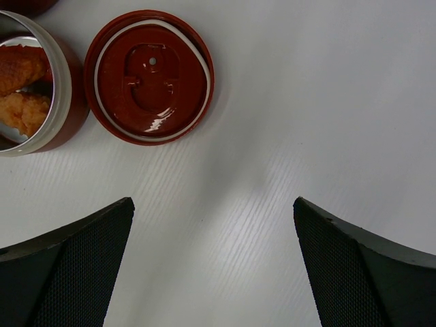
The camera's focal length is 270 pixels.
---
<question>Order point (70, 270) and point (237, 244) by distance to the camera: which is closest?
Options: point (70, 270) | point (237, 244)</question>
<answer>point (70, 270)</answer>
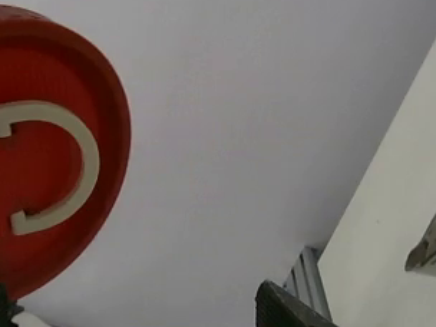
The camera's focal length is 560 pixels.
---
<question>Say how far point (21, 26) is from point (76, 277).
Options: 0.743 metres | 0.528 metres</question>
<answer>0.743 metres</answer>
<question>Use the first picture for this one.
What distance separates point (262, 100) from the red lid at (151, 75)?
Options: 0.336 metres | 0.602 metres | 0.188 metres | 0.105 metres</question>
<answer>0.105 metres</answer>
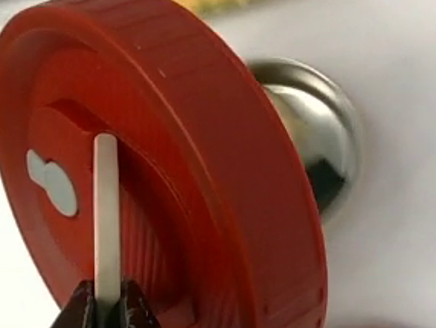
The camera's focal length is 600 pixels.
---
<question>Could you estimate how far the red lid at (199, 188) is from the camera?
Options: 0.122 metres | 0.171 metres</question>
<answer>0.122 metres</answer>
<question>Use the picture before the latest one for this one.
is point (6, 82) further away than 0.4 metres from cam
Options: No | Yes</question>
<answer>No</answer>
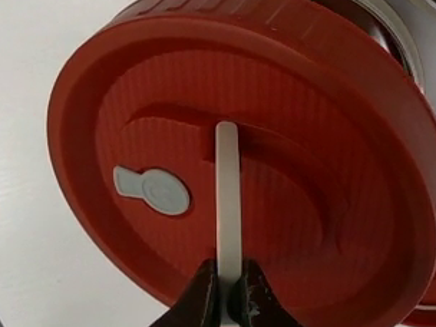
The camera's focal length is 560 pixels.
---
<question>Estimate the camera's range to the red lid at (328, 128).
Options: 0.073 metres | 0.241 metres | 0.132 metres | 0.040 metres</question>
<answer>0.132 metres</answer>
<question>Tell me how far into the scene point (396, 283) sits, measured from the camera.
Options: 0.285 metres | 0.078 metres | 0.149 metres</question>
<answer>0.149 metres</answer>
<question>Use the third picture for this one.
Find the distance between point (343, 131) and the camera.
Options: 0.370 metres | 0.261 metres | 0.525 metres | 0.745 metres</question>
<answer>0.370 metres</answer>
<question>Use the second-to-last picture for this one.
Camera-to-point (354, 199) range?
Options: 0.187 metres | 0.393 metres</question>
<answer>0.393 metres</answer>
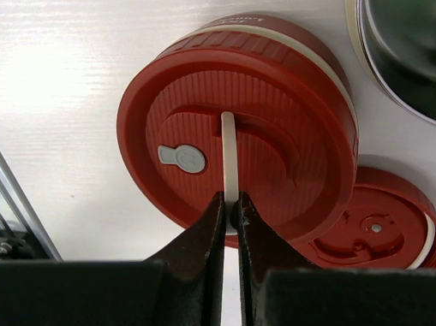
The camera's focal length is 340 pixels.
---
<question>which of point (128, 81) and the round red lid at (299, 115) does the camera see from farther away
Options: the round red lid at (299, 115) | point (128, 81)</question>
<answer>point (128, 81)</answer>
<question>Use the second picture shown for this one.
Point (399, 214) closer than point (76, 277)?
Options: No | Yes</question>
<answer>Yes</answer>
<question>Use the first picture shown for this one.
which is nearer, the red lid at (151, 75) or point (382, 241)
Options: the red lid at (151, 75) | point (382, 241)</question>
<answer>point (382, 241)</answer>
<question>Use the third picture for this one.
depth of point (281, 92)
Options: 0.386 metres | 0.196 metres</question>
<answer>0.386 metres</answer>
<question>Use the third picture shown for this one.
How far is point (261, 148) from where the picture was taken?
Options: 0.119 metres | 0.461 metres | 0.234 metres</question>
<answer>0.119 metres</answer>
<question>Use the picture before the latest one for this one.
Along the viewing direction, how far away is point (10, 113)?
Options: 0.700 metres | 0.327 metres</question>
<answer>0.327 metres</answer>
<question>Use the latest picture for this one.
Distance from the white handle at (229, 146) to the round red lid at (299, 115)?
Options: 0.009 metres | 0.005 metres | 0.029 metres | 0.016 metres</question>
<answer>0.029 metres</answer>
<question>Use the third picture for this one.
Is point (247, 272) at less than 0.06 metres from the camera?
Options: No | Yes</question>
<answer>No</answer>
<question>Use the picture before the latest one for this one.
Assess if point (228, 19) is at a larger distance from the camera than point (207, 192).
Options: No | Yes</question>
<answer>No</answer>
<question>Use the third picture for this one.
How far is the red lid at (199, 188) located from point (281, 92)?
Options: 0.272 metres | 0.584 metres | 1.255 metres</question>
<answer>0.272 metres</answer>
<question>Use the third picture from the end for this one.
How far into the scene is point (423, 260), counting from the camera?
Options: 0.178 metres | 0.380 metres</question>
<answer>0.380 metres</answer>
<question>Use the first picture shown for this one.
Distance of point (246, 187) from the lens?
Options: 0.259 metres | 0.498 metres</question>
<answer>0.259 metres</answer>
